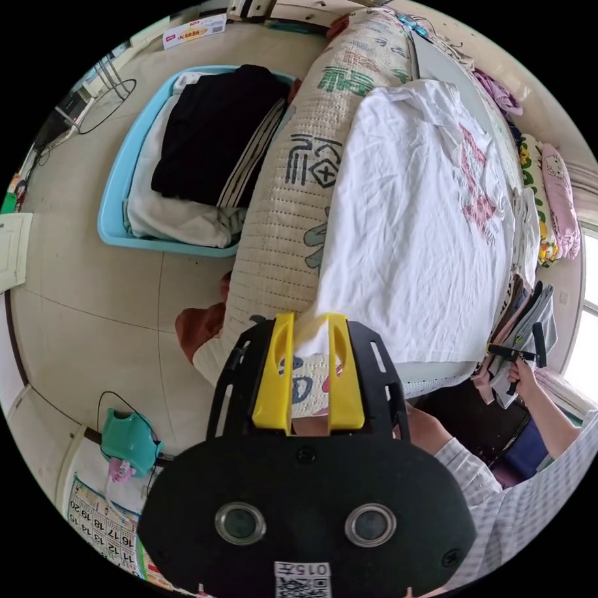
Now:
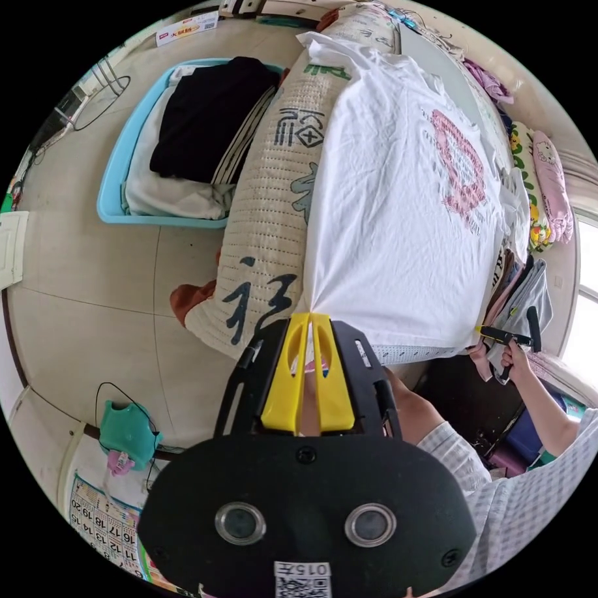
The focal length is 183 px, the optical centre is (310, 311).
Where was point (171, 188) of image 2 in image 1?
[175, 210]
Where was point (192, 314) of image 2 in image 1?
[199, 354]
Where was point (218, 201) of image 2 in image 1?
[224, 224]
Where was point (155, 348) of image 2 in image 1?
[159, 362]
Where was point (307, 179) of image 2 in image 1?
[323, 229]
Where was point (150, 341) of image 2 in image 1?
[154, 355]
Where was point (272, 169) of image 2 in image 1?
[283, 215]
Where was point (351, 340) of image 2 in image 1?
moved
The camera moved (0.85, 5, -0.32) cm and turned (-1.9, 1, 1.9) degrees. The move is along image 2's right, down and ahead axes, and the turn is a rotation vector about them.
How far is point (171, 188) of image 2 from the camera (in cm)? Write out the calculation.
In image 1: (175, 210)
Lens distortion: too large to triangulate
Estimated depth ≈ 24.0 cm
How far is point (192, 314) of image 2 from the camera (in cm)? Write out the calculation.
In image 1: (199, 354)
Lens distortion: too large to triangulate
Estimated depth ≈ 21.7 cm
